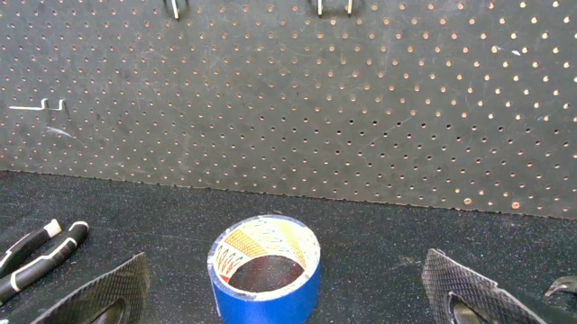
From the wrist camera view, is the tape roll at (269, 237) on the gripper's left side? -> Yes
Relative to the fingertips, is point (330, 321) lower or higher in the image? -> Point (330, 321) is lower in the image.
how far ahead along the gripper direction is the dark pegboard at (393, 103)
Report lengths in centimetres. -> Estimated 23.6cm.
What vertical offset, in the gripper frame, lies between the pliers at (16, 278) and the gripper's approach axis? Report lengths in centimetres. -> 15.0cm down in the wrist view.
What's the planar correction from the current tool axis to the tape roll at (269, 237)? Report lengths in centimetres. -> It's 1.9cm left and 11.5cm down in the gripper's frame.
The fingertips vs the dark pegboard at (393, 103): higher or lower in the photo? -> In the photo, the fingertips appear lower than the dark pegboard at (393, 103).
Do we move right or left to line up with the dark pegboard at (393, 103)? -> Right.
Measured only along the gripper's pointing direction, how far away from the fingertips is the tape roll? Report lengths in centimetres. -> Looks like 13.6cm.
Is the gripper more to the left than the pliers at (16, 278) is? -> No
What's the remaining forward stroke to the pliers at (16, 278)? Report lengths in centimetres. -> About 11.3cm along the axis.
